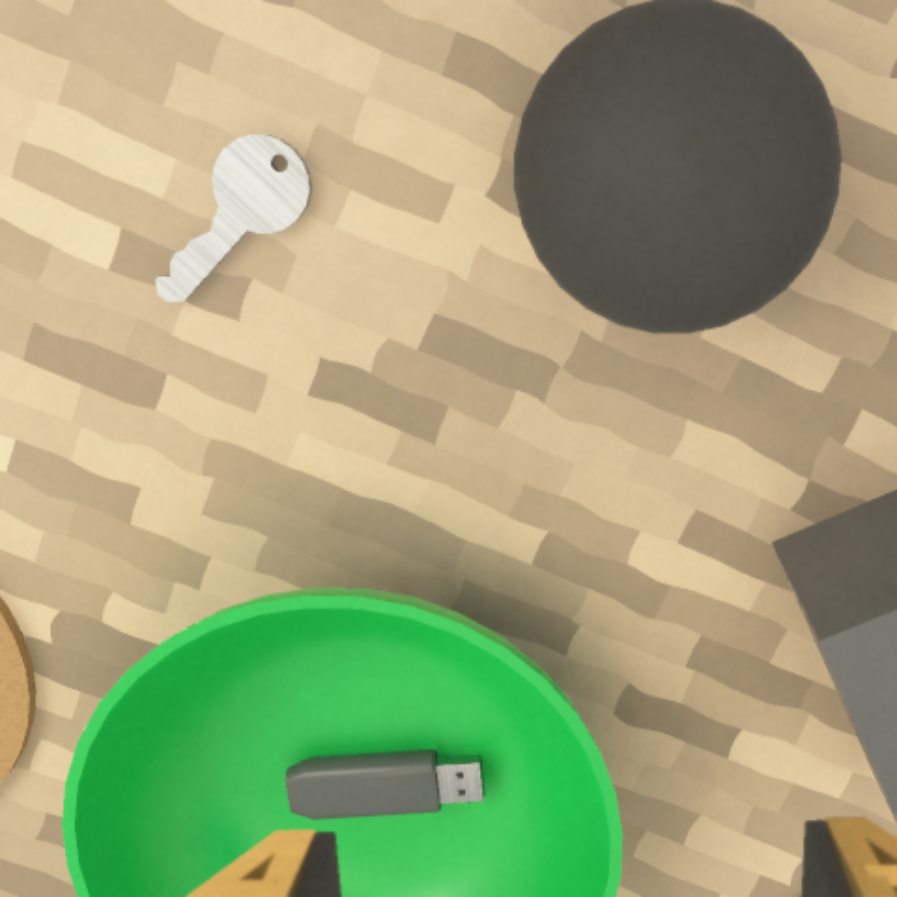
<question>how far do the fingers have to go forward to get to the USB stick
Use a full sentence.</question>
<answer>The remaining forward travel before the fingers are even with the USB stick is 5.8in.</answer>
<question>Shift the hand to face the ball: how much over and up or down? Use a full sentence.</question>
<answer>To line the gripper up with the ball, it should move 0.8in to the right and 3.0in up.</answer>
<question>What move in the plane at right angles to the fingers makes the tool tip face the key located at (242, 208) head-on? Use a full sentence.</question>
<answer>To face the key located at (242, 208) head-on, the hand should translate 3.0in to the left and 2.5in up.</answer>
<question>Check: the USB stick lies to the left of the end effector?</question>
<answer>yes</answer>
